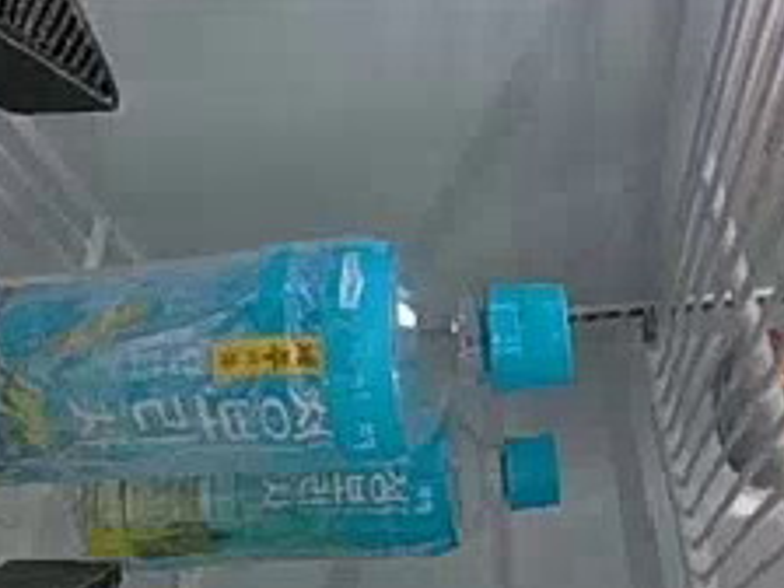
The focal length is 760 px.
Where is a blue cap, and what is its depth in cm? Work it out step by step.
Location: (526, 316)
Edge pixels: (528, 285), (528, 386)
Size in pixels = 386 - 285 = 101 px
Real size ≈ 2.9 cm
Depth = focal length * real size / size in pixels = 760 * 2.9 / 101 = 21.8 cm
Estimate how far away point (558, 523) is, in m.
0.450
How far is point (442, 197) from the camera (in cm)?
37.5
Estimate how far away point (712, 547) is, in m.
0.401
